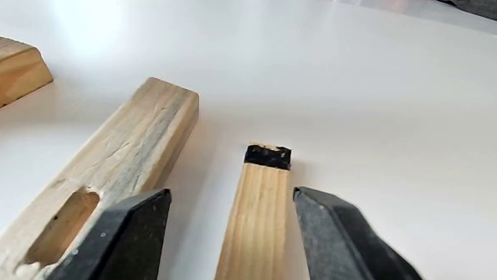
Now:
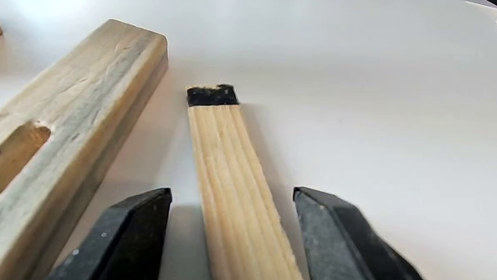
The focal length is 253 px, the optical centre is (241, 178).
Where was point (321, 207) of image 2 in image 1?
on the gripper
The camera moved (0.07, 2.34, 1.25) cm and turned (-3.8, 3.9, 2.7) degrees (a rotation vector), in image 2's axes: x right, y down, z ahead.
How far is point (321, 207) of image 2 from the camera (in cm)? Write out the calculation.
Same point in image 1: it moves with the camera, so can't triangulate
Estimated depth ≈ 7.7 cm
